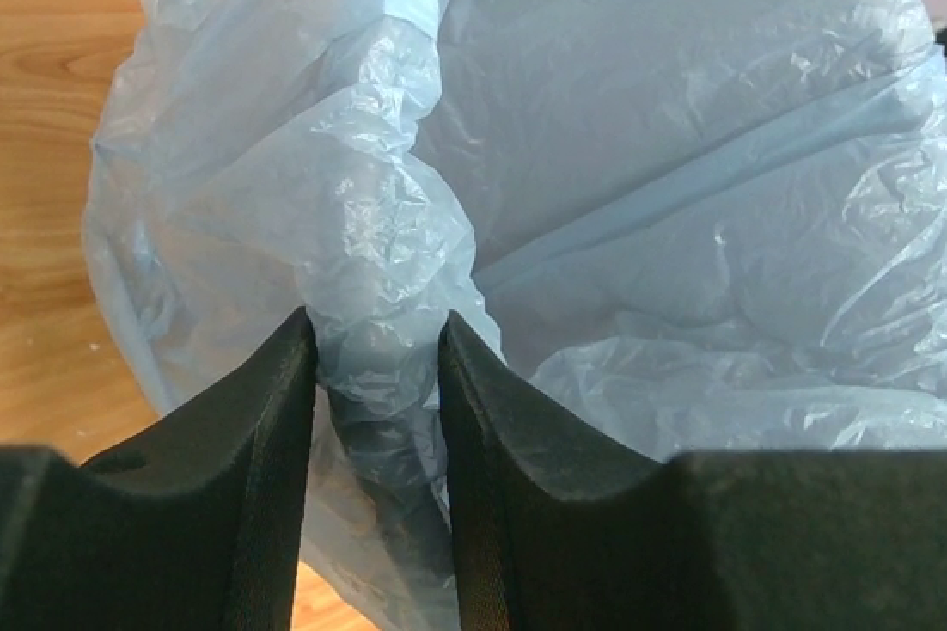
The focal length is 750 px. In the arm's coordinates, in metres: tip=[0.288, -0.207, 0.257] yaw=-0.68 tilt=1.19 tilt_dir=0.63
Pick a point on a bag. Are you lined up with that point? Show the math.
Bag: at (382, 322)
Where the gripper would land if lowered vertically: (101, 365)
Error right in the image ≈ -0.013 m, after correcting for the viewing angle (in raw pixels, the point is right of the landing spot)
Error up in the image ≈ -0.003 m
Image right, in the arm's axes = (cos(yaw), sin(yaw)) = (cos(-0.68), sin(-0.68)) = (0.778, -0.629)
Image up, in the arm's axes = (-sin(yaw), cos(yaw)) = (0.629, 0.778)
Move = error right · image right + error up · image up = -0.013 · (0.778, -0.629) + (-0.003) · (0.629, 0.778) = (-0.012, 0.006) m
New position = tip + move = (0.288, -0.207) + (-0.012, 0.006) = (0.276, -0.201) m
Length of the move = √((-0.012)² + 0.006²) = 0.013 m
Lined up (within 0.02 m)? 0.013 < 0.02, so yes
